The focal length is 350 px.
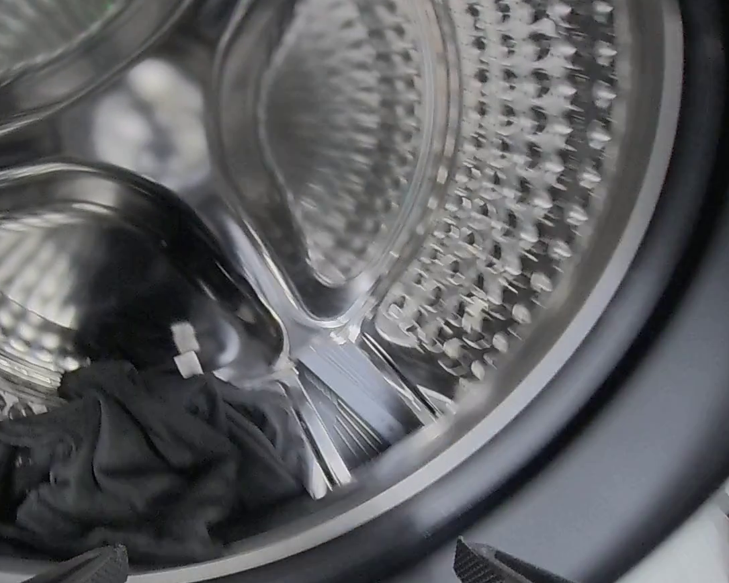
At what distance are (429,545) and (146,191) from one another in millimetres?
275

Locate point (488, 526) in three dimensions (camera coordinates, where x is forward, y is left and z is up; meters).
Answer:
(0.104, -0.047, -0.078)

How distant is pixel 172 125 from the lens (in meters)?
0.207

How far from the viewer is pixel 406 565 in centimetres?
10.1

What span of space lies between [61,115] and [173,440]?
0.220 meters

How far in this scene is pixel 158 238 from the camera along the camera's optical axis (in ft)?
0.809

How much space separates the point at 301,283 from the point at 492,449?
225 millimetres

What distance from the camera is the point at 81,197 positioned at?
0.201 meters

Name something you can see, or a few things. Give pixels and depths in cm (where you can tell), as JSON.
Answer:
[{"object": "black seal", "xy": [715, 331]}, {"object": "dark garment", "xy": [137, 478], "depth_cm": 12.6}, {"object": "drum", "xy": [500, 128]}]

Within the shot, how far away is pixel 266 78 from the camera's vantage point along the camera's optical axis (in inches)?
8.64

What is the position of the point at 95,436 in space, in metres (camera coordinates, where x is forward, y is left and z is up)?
(0.136, 0.140, -0.071)

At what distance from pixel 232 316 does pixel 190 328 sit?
0.042 m

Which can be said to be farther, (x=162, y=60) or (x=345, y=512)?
(x=162, y=60)

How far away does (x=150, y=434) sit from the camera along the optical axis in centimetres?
14.6

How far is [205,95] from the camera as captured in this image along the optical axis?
20.6 cm

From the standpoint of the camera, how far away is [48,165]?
17.7 cm

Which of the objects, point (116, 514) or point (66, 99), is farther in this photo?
point (66, 99)

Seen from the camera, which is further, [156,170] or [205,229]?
[205,229]
